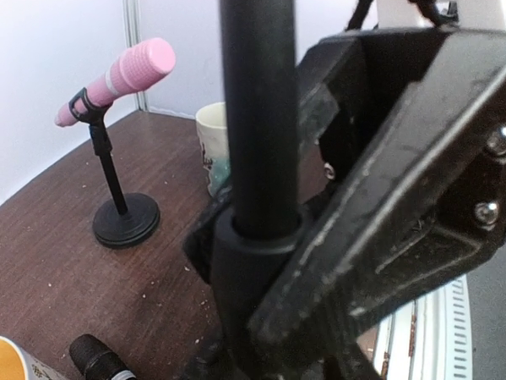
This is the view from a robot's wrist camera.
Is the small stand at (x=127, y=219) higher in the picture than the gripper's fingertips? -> Yes
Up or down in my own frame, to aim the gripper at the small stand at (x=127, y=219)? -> Down
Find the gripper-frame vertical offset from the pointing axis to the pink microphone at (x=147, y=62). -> Up by 96 mm
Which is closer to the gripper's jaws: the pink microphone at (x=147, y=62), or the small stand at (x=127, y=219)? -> The pink microphone
